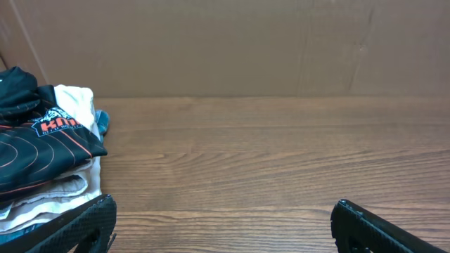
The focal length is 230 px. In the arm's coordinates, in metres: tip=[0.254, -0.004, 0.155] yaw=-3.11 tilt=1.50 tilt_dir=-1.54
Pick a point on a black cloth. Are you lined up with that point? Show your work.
Black cloth: at (49, 144)
Where the gripper would land if it went straight down: below the image
Gap right in the image ≈ -0.187 m
Gap up in the image ≈ 0.134 m
Image right, in the arm's axes = (cos(yaw), sin(yaw)) = (cos(-3.11), sin(-3.11)) = (-1.000, -0.032)
Image up, in the arm's axes = (-sin(yaw), cos(yaw)) = (0.032, -1.000)
Move = gap right * image right + gap up * image up = -0.187 * (-1.000, -0.032) + 0.134 * (0.032, -1.000) = (0.191, -0.128) m
Goal = tip + move = (0.254, -0.004) + (0.191, -0.128) = (0.445, -0.132) m
Length of the move = sqrt(0.191^2 + (-0.128)^2) = 0.230 m
Lined up (within 0.02 m)? 0.230 >= 0.02, so no
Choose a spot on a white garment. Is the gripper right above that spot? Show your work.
White garment: at (66, 194)
Where the gripper would land if it went straight down: below the image
Gap right in the image ≈ -0.179 m
Gap up in the image ≈ 0.121 m
Image right, in the arm's axes = (cos(yaw), sin(yaw)) = (cos(-3.11), sin(-3.11)) = (-1.000, -0.032)
Image up, in the arm's axes = (-sin(yaw), cos(yaw)) = (0.032, -1.000)
Move = gap right * image right + gap up * image up = -0.179 * (-1.000, -0.032) + 0.121 * (0.032, -1.000) = (0.183, -0.115) m
Goal = tip + move = (0.254, -0.004) + (0.183, -0.115) = (0.437, -0.119) m
Length of the move = sqrt(0.183^2 + (-0.115)^2) = 0.216 m
Lined up (within 0.02 m)? 0.216 >= 0.02, so no
